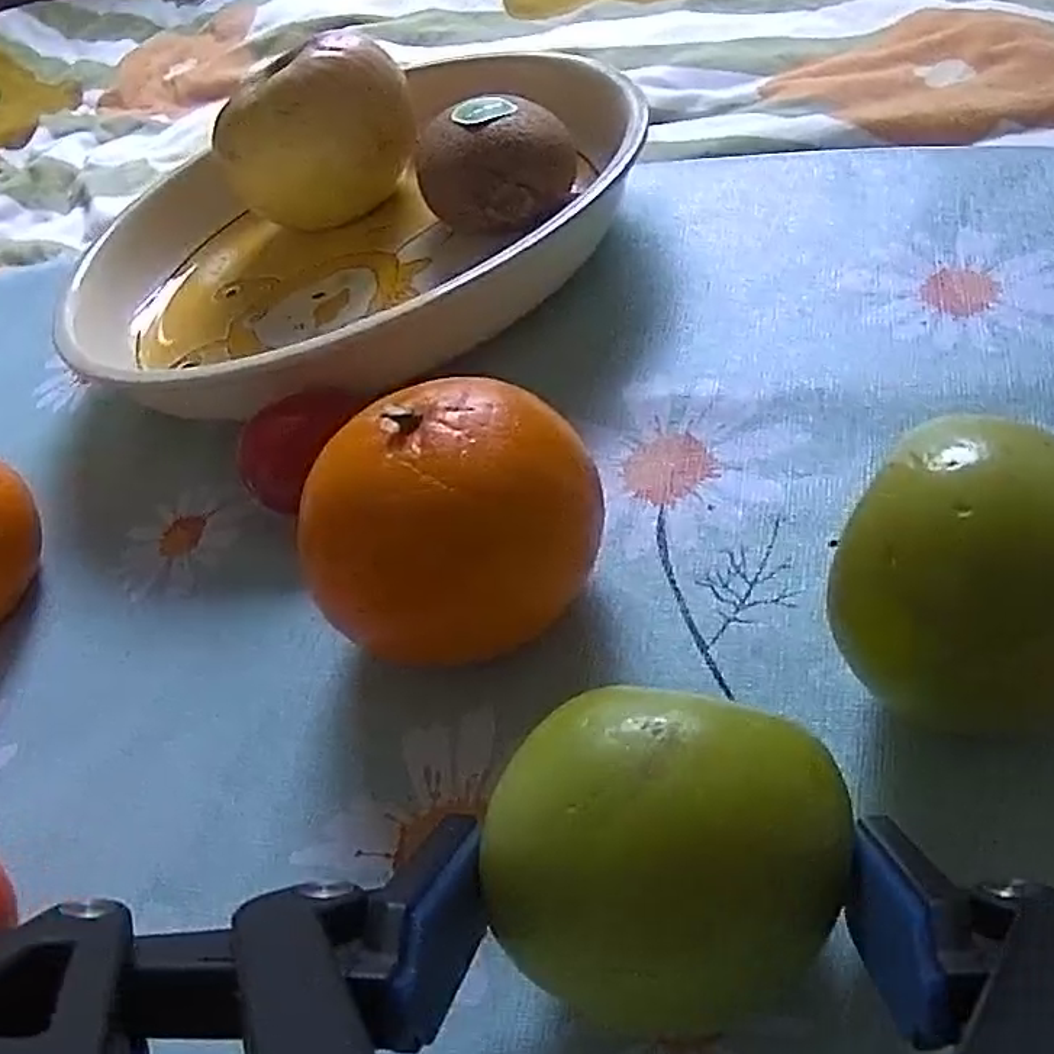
(1) Looking at the large green apple at column 663, row 840, how wide is it? (Unit: mm)
Solution: Around 44 mm.
(2) Which one is less deep in the scene, the large green apple at column 663, row 840 or the cream bowl at column 155, row 237?
Solution: The large green apple.
